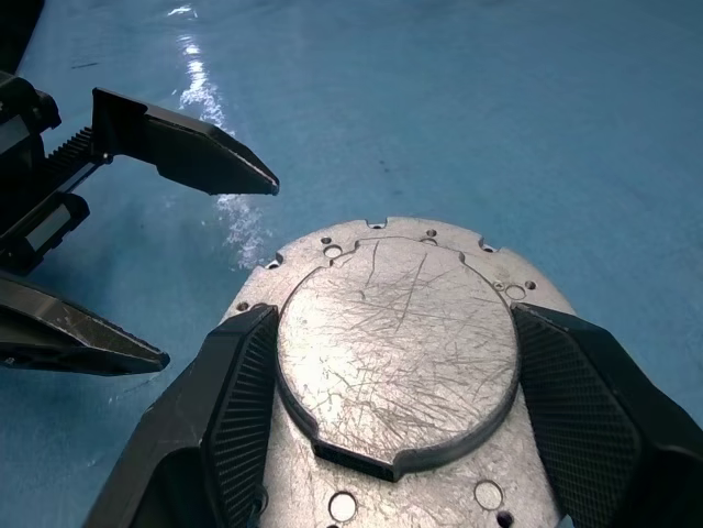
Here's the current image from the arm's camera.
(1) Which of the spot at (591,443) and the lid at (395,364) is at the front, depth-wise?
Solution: The nearer one is the spot at (591,443).
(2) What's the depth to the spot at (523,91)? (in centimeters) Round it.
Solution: It's about 26cm away.
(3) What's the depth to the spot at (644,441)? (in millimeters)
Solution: The camera is 60mm from the spot at (644,441).
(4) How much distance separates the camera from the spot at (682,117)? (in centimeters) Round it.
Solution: Roughly 24cm.
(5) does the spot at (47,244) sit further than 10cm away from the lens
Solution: yes
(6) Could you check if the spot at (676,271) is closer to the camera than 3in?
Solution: no
